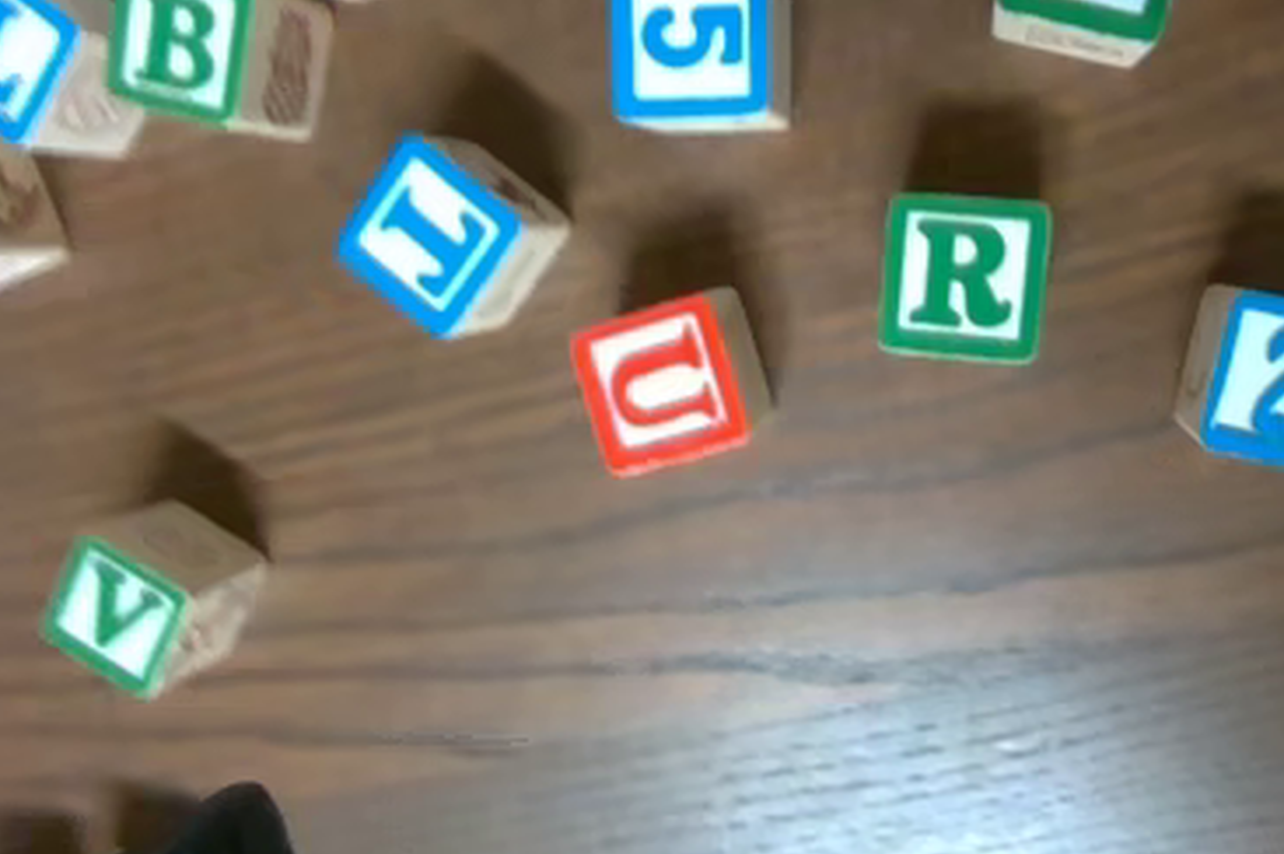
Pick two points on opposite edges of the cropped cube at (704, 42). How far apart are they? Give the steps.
Actual size ≈ 3.3 cm
Edge pixels: (614, 42), (788, 42)
Apparent size = 788 - 614 = 174 px
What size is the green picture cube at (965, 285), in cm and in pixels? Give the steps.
Actual size ≈ 2.9 cm
Edge pixels: (959, 359), (972, 202)
Apparent size = √((972 - 959)² + (359 - 202)²) = 158 px
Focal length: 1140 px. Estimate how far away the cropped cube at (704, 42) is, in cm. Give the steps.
Distance from the camera = focal length × actual size / apparent size = 1140 × 3.3 / 174 = 21.6 cm
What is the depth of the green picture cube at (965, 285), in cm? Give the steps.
Distance from the camera = focal length × actual size / apparent size = 1140 × 2.9 / 158 = 20.9 cm
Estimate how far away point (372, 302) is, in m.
0.263
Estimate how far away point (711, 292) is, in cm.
23.0
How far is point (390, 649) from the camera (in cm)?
27.7
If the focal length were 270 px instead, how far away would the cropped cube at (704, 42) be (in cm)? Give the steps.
Distance from the camera = focal length × actual size / apparent size = 270 × 3.3 / 174 = 5.1 cm
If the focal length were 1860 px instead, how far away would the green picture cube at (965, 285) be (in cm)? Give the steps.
Distance from the camera = focal length × actual size / apparent size = 1860 × 2.9 / 158 = 34.1 cm
